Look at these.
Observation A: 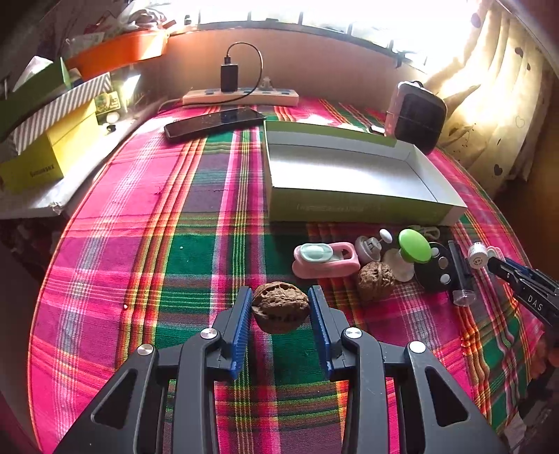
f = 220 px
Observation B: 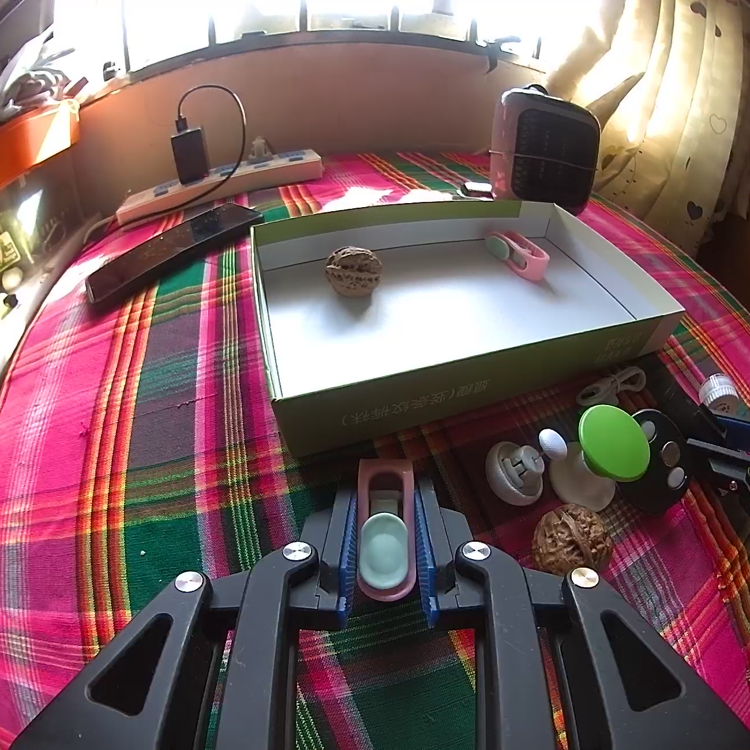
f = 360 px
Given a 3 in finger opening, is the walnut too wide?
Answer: no
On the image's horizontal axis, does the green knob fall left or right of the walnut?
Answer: right
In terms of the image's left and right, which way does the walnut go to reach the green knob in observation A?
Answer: right
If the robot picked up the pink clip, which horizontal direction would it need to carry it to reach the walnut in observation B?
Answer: left
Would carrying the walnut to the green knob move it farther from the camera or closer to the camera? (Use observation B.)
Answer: closer
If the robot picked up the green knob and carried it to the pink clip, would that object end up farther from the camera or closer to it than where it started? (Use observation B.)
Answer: farther
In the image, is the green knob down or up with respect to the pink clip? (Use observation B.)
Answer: down
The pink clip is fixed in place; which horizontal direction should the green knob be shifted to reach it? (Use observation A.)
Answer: left
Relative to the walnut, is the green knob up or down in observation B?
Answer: down
